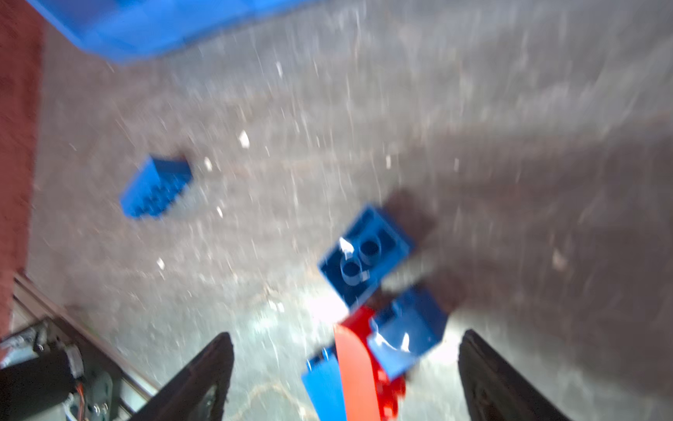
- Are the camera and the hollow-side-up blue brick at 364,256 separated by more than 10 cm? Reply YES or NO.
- YES
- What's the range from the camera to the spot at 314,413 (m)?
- 0.184 m
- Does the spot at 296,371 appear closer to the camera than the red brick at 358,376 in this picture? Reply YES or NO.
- NO
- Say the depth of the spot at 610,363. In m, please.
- 0.111 m
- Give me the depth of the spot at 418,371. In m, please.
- 0.151 m
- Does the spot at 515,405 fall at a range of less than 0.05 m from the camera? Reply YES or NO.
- NO
